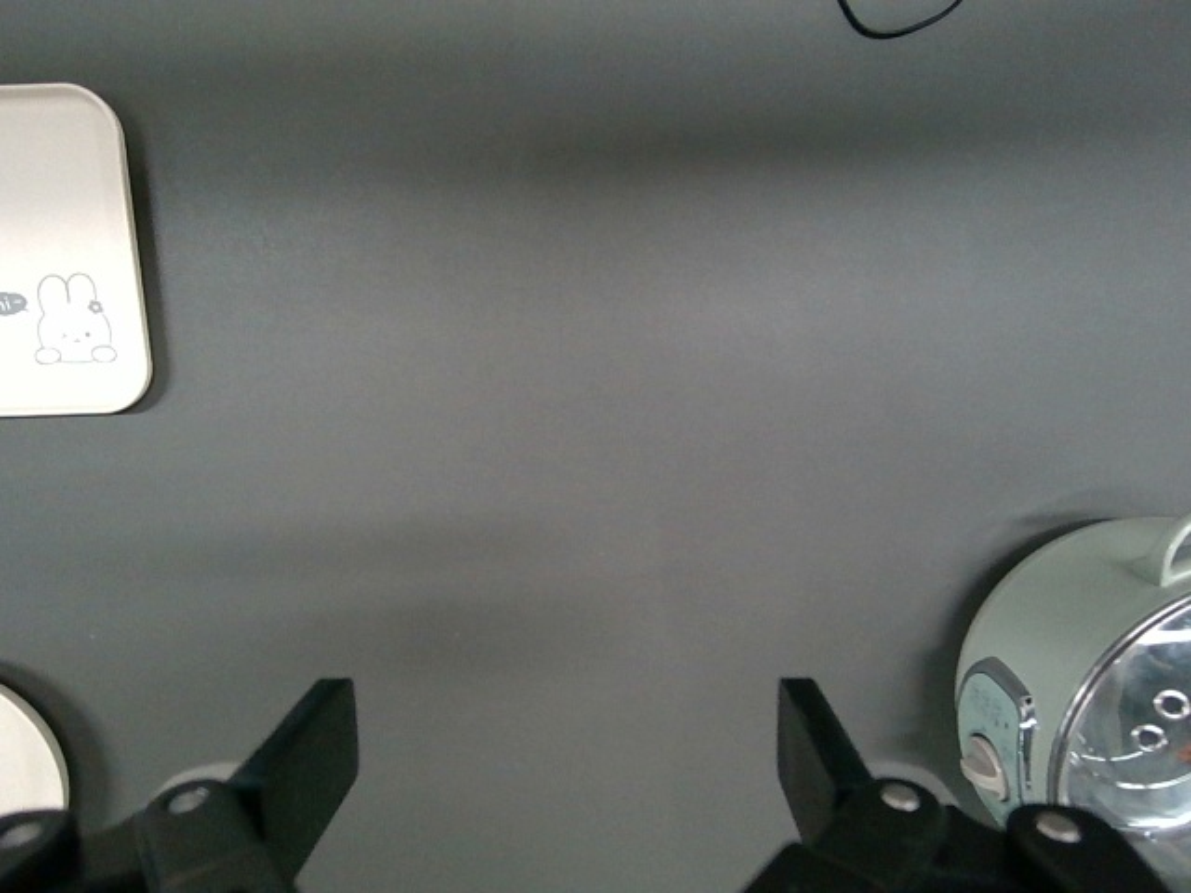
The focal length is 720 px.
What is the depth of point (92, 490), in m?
0.533
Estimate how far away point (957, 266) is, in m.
0.493
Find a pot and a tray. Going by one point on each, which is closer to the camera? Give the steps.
Pot: pixel (1098, 687), depth ≈ 38.9 cm
Tray: pixel (64, 244), depth ≈ 50.5 cm
Comparison: 38.9 < 50.5
Answer: pot
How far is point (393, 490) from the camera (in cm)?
52.6
